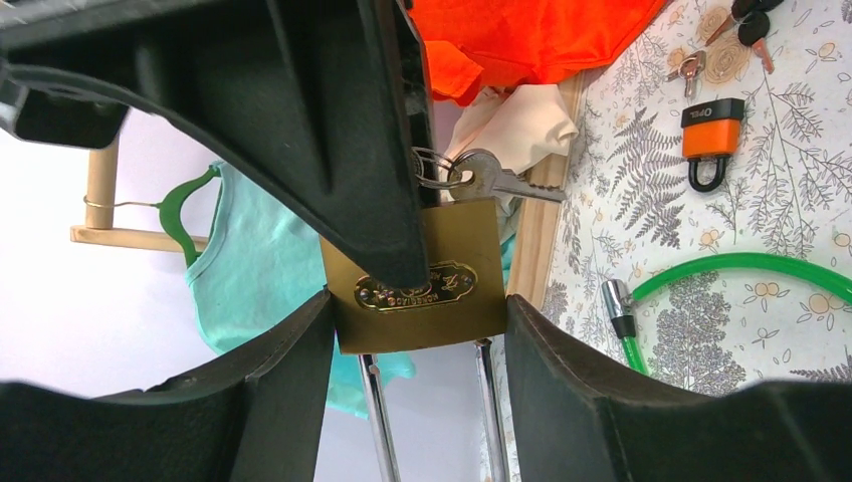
Q1. The small orange padlock at [711, 119] or the key at [495, 180]: which one is farther away from the camera?
a) the small orange padlock
b) the key
A1. a)

Q2. So how far away from us is the brass padlock at [392, 320] in this picture?
a) 13.7 cm
b) 27.7 cm
c) 19.5 cm
d) 9.6 cm
A2. a)

Q3. how long is the thing, the small orange padlock at [711, 119]
a) 15.0 cm
b) 7.0 cm
A3. b)

